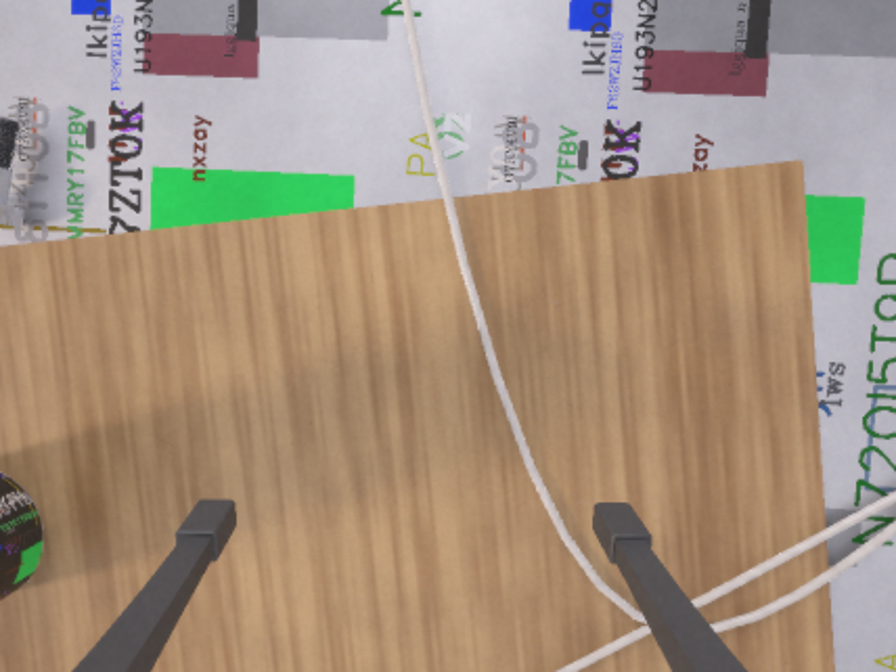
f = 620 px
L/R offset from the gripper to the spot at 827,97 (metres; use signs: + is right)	0.147
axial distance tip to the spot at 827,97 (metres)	0.094
